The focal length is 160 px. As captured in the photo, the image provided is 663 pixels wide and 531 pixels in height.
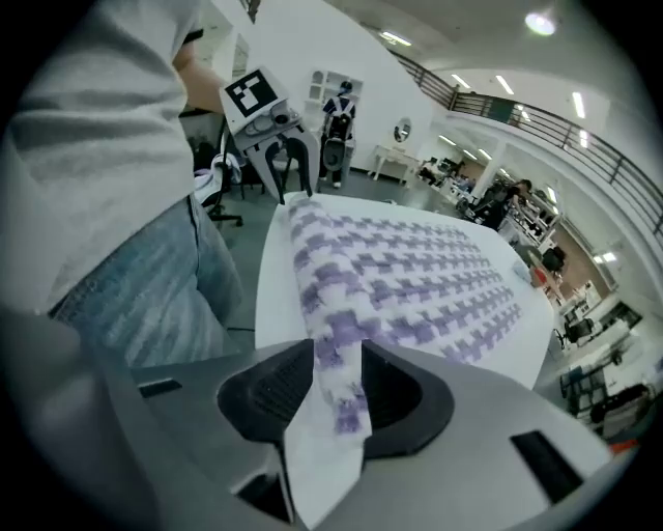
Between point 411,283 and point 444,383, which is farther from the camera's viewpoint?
point 411,283

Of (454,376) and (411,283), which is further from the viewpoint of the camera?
(411,283)

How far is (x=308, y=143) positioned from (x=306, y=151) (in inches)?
0.52

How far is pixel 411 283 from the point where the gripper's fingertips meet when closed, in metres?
0.19

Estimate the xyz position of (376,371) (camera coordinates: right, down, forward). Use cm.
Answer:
(2.8, 6.5, 8.6)

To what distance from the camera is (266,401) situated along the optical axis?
6.2 cm

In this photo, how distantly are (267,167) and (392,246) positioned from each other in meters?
0.25

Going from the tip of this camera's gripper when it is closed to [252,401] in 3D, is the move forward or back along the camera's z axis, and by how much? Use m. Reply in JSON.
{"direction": "back", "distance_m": 0.053}

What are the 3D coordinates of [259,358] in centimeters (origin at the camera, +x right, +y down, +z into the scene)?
(-3.7, 4.7, 7.0)

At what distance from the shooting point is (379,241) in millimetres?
296

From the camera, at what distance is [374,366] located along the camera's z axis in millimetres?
89

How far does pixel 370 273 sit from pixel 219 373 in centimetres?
21.4

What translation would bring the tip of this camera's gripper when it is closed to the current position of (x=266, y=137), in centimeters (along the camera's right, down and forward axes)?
(-8.5, -23.7, 6.9)

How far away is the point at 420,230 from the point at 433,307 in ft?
0.76

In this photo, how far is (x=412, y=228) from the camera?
14.37 inches

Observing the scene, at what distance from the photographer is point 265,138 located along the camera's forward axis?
0.576 ft

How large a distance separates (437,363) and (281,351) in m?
0.09

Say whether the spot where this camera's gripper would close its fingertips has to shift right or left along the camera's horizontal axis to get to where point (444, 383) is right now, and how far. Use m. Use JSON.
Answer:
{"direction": "right", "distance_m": 0.056}

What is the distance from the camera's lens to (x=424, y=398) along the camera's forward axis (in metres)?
0.04

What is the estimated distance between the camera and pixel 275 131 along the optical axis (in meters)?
0.17

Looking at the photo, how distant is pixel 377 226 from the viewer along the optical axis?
33.1cm

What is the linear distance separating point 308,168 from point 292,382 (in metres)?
0.27

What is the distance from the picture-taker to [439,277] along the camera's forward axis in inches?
10.37

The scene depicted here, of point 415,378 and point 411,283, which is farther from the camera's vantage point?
point 411,283

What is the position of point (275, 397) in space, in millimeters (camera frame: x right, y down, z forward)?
(-31, 71, 68)
